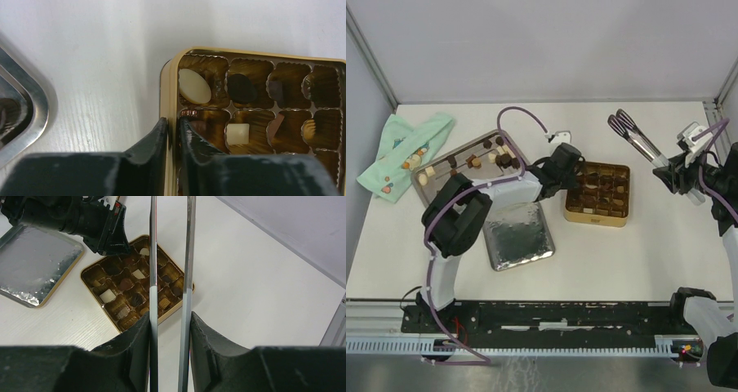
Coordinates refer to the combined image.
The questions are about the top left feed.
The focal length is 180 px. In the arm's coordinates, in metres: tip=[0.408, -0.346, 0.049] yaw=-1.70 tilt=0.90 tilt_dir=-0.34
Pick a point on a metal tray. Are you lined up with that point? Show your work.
Metal tray: at (35, 106)
Going straight down, the gripper lands at: (165, 116)
Offset right in the image: about -0.113 m
Offset up in the image: about 0.013 m
Image right, in the arm's axes = (cos(yaw), sin(yaw)) = (cos(-1.70), sin(-1.70)) = (-0.129, -0.992)
Image up, in the arm's axes = (-sin(yaw), cos(yaw)) = (0.992, -0.129)
Move = offset right * image right + offset up * image up = -0.113 * (-0.129, -0.992) + 0.013 * (0.992, -0.129) = (0.027, 0.110) m
Target = tip + move = (0.408, -0.346) + (0.027, 0.110) = (0.435, -0.236) m
Length of the move = sqrt(0.027^2 + 0.110^2) = 0.113 m
Lined up (within 0.02 m)? 0.113 >= 0.02, so no
